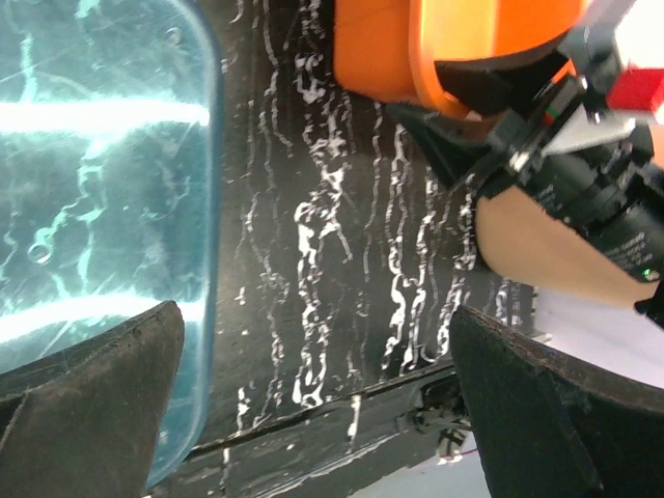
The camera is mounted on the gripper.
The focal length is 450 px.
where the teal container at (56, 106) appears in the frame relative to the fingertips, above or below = above
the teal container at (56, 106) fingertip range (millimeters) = 244
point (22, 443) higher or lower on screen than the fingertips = lower
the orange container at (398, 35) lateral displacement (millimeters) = right: 55
